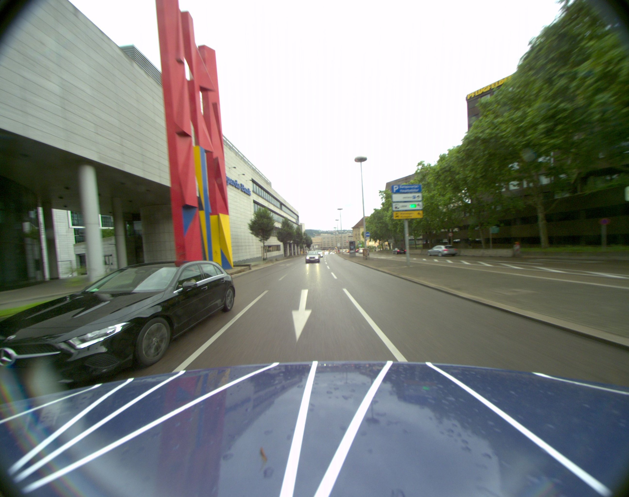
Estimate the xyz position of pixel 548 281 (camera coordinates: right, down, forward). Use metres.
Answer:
(8.54, 1.11, 8.10)

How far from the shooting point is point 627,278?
8.16 metres

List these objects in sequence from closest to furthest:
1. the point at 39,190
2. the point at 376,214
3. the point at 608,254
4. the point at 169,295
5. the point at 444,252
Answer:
1. the point at 169,295
2. the point at 608,254
3. the point at 39,190
4. the point at 444,252
5. the point at 376,214

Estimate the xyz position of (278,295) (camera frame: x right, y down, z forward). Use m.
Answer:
(-1.35, 1.65, 8.11)

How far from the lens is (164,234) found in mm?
24774

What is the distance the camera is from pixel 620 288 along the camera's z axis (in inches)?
255

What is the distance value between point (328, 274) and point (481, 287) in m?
8.37

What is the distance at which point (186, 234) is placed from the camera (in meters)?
12.2

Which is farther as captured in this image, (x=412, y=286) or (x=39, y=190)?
(x=39, y=190)

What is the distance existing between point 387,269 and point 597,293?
9075mm

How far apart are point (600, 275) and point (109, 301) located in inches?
616

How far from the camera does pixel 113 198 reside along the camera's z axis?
20230 millimetres

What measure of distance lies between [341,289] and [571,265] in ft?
47.8

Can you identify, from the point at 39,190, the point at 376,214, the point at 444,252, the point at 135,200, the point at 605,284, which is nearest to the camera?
the point at 605,284

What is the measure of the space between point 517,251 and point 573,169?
28.9ft

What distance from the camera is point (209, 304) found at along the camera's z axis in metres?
4.77

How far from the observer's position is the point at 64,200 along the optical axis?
790 inches

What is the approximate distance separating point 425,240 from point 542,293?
7394 centimetres

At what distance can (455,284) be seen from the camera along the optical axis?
321 inches

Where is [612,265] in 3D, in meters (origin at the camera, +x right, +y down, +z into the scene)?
(16.00, 0.80, 11.89)

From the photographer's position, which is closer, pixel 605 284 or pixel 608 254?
pixel 605 284

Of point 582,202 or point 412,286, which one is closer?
point 412,286

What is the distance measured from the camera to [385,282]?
1010cm
